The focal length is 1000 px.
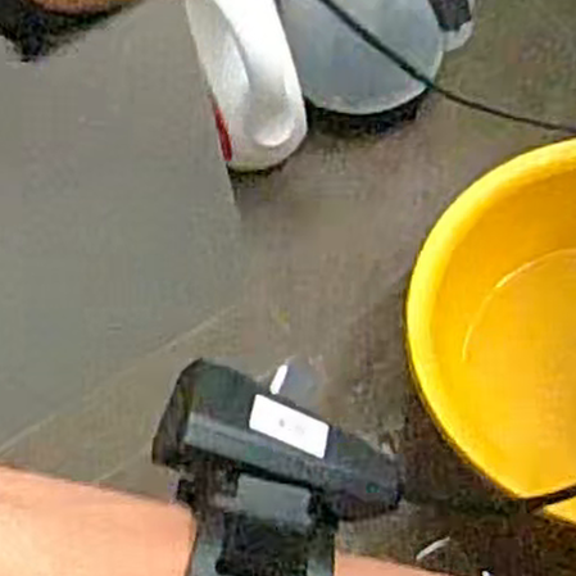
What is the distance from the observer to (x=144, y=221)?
0.880 m

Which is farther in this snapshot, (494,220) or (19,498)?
(494,220)

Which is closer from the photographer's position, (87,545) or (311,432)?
(87,545)

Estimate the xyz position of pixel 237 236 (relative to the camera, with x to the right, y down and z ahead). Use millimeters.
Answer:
(-44, -45, 894)

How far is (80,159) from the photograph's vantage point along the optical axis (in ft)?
2.832

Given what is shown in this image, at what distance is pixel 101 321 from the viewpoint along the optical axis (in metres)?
0.855

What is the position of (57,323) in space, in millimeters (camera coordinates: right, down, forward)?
(-193, 31, 845)

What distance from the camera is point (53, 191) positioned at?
858 mm

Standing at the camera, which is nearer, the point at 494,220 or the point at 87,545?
the point at 87,545

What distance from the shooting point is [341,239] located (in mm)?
900

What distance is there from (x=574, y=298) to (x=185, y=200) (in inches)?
13.50

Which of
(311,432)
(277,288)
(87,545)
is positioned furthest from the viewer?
(277,288)

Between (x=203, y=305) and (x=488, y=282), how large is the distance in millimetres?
246

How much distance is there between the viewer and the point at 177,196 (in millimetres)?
887

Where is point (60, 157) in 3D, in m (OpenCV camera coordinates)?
(-0.189, -0.108, 0.857)

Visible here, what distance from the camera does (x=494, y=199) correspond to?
791 millimetres

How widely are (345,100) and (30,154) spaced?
27.3 centimetres

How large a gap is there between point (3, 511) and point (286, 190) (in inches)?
27.07

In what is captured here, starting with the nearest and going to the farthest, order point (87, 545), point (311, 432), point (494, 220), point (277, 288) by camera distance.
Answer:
point (87, 545) → point (311, 432) → point (494, 220) → point (277, 288)

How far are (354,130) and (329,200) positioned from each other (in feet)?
0.216

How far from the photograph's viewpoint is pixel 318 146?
0.902 m

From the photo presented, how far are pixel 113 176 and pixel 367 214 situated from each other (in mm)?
224

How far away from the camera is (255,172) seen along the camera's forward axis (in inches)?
35.43
